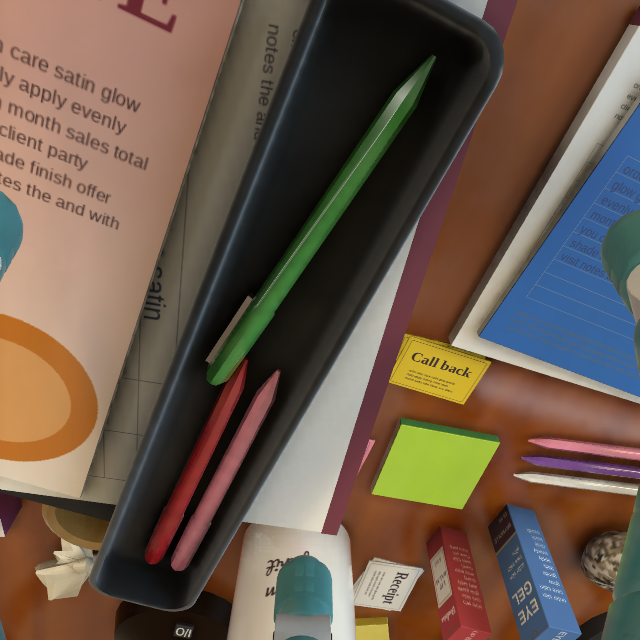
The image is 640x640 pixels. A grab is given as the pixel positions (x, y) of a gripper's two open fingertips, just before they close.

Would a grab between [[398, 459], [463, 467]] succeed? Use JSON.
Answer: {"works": false, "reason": "too_narrow"}

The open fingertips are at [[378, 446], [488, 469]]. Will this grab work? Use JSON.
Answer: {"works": true}

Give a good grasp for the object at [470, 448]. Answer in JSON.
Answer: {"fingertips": [[374, 453], [486, 473]]}

